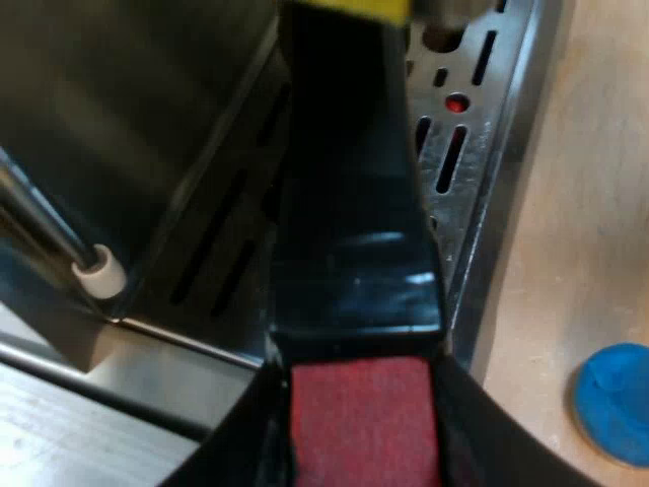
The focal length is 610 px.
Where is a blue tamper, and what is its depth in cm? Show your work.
Position in the image: (615, 400)
Edges: (610, 346), (610, 455)
Size in the image = 455 - 346 = 109 px
Physical size ≈ 4.3 cm
Depth = focal length * physical size / size in the image = 610 * 4.3 / 109 = 24.1 cm
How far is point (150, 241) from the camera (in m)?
0.23
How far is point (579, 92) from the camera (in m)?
0.35
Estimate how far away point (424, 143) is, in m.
0.26
